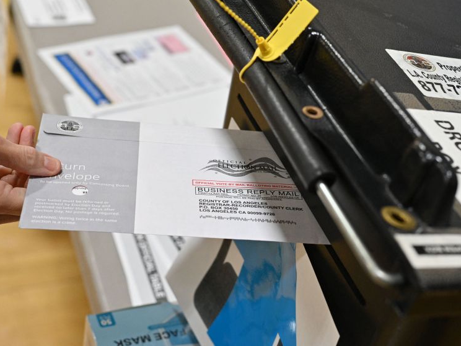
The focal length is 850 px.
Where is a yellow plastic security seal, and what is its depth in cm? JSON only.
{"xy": [279, 31], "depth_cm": 81.3}
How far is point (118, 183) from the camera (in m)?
0.818
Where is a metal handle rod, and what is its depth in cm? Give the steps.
Position in the image: (355, 239)
Endpoints: (316, 183), (389, 285)
Apparent size = √((389 − 316)² + (285 − 183)²) = 125 px
True size ≈ 9.6 cm
Distance from the camera = focal length × true size / apparent size = 850 × 9.6 / 125 = 65.3 cm
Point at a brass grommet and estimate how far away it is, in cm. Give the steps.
Position in the image: (398, 217)
Endpoints: (381, 209), (416, 226)
Apparent size = √((416 − 381)² + (226 − 209)²) = 39 px
True size ≈ 2.9 cm
Distance from the camera = focal length × true size / apparent size = 850 × 2.9 / 39 = 63.2 cm
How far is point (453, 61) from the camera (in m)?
0.861
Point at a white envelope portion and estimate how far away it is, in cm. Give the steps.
Position in the image: (166, 184)
Endpoints: (32, 179), (305, 201)
Apparent size = √((305 − 32)² + (201 − 179)²) = 274 px
True size ≈ 26.8 cm
Distance from the camera = focal length × true size / apparent size = 850 × 26.8 / 274 = 83.1 cm
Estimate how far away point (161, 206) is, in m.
0.805
